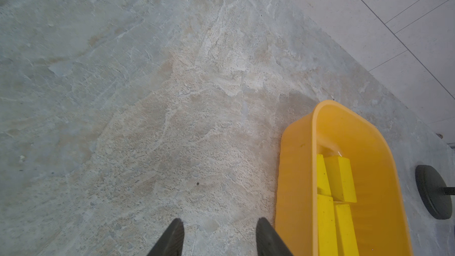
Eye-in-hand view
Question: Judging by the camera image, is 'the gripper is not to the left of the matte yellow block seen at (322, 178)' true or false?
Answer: False

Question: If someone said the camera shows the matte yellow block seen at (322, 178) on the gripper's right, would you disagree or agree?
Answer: Agree

